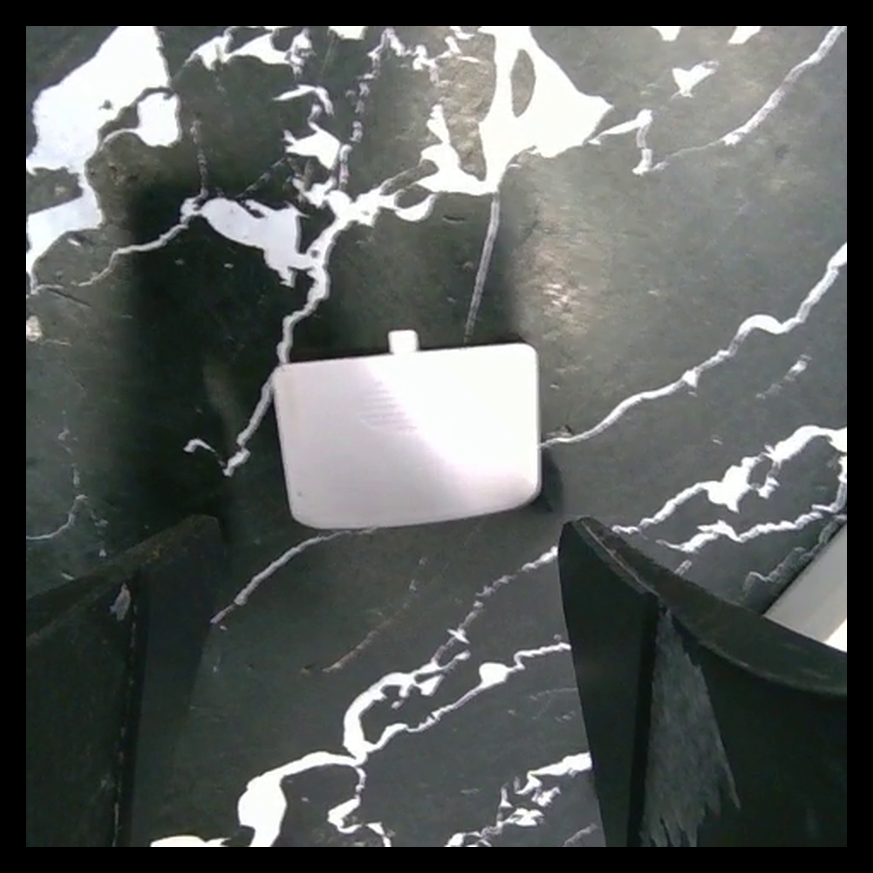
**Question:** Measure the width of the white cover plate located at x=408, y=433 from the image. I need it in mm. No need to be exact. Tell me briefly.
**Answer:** Close to 50mm.

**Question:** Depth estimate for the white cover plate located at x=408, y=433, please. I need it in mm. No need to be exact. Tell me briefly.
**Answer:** About 144mm.

